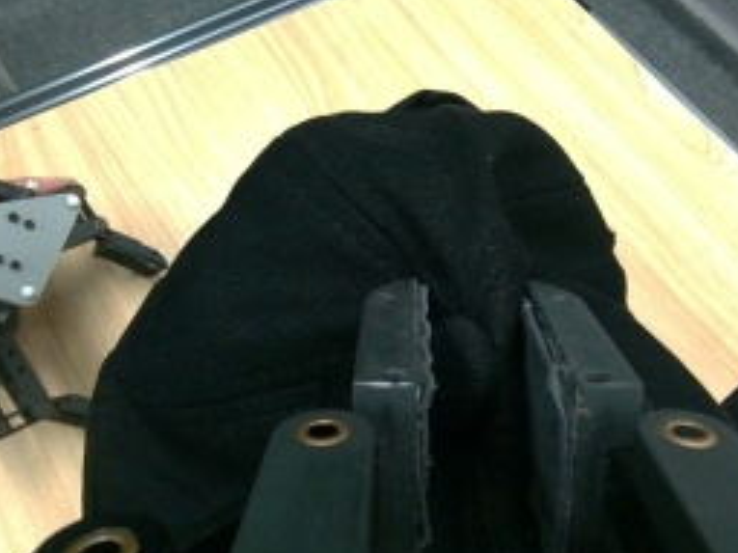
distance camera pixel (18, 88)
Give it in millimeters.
About 1317 mm.
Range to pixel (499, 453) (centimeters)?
Roughly 9.3 cm.
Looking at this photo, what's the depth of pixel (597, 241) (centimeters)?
The camera is 16.9 cm from pixel (597, 241).
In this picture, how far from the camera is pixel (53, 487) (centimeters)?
Pixel (53, 487) sits about 35.8 cm away.
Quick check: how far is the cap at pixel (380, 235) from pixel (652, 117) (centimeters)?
About 43.9 cm.
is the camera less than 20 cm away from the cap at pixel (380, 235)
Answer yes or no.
yes
